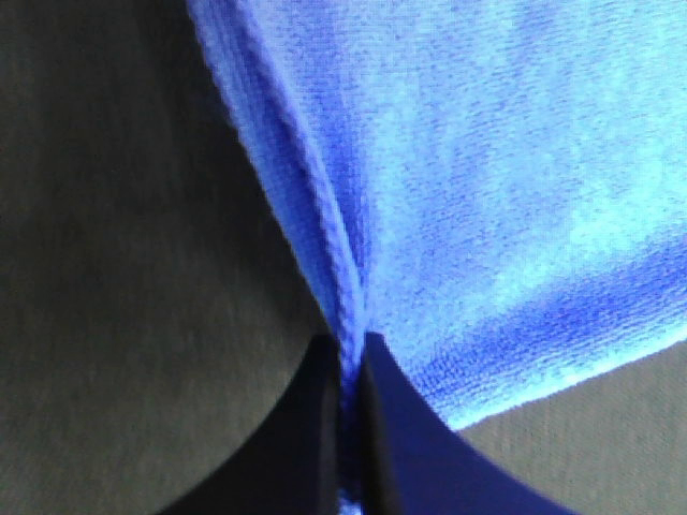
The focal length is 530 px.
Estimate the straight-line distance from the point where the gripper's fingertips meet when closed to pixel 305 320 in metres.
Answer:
0.020

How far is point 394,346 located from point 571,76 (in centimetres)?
8.1

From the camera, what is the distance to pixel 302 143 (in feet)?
0.374

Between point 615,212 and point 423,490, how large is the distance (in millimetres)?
115

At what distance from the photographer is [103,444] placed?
12.6cm

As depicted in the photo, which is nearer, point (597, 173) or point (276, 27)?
point (276, 27)

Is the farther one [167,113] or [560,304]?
[560,304]

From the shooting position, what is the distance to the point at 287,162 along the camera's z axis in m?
0.115

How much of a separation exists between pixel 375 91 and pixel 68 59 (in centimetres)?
6.0

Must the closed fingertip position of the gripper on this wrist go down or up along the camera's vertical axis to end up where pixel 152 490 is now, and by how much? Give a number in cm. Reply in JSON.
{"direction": "down", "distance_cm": 3.4}

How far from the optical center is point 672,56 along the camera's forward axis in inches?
5.60

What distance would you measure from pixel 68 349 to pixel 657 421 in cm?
21.4

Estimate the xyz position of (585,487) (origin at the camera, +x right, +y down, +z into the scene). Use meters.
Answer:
(0.095, 0.099, 0.209)

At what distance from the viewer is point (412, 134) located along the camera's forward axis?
124mm

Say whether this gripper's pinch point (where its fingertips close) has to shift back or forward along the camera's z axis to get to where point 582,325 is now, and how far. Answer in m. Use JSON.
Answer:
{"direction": "forward", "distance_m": 0.032}

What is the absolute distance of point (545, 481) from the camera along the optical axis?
0.650 ft

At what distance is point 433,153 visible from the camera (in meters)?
0.127

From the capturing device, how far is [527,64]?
12.9 cm

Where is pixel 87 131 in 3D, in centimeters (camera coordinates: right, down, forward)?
(-4.8, -1.9, 10.1)

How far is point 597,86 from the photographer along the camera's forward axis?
13.8 cm

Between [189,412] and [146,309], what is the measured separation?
3.1 cm

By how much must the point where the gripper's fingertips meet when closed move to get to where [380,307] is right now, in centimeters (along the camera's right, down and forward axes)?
(1.0, -1.4, 1.0)

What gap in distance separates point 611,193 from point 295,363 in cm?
9.8

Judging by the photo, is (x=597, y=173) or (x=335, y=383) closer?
(x=335, y=383)

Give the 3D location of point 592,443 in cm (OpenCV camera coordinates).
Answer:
(9.4, 7.9, 20.2)
